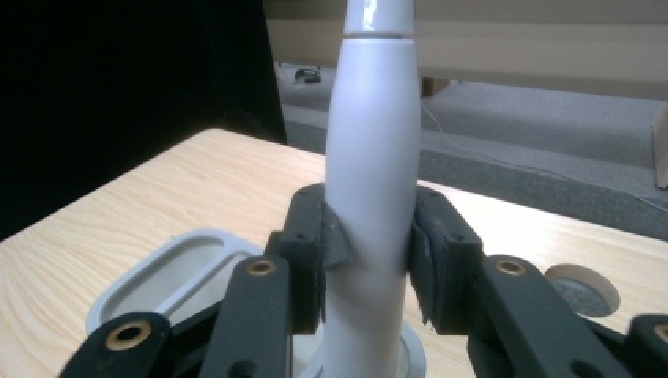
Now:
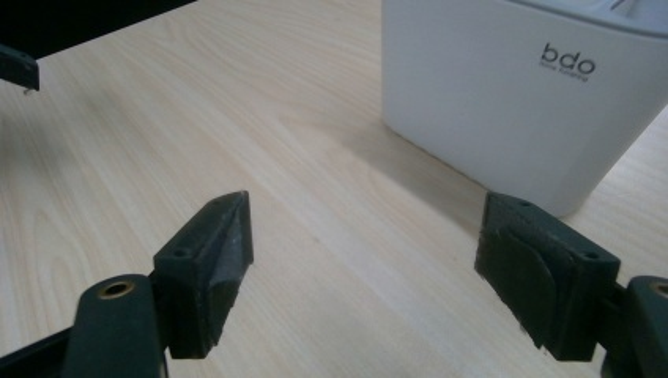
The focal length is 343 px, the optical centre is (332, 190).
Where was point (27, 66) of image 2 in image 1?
moved
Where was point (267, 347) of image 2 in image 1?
out of view
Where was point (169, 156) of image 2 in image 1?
out of view
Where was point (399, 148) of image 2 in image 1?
out of view
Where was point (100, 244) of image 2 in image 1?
out of view
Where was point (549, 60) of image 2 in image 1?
out of view
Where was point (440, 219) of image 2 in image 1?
out of view
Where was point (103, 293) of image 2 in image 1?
on the gripper
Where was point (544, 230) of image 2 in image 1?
on the gripper
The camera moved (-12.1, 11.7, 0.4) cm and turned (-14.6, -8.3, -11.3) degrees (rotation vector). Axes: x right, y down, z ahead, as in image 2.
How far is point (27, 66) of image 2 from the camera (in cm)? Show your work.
Same point in image 1: it moved, so can't triangulate
Depth by eye ≈ 24.0 cm
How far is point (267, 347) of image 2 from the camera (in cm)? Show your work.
Same point in image 1: out of view, so can't triangulate
Depth by eye ≈ 16.5 cm
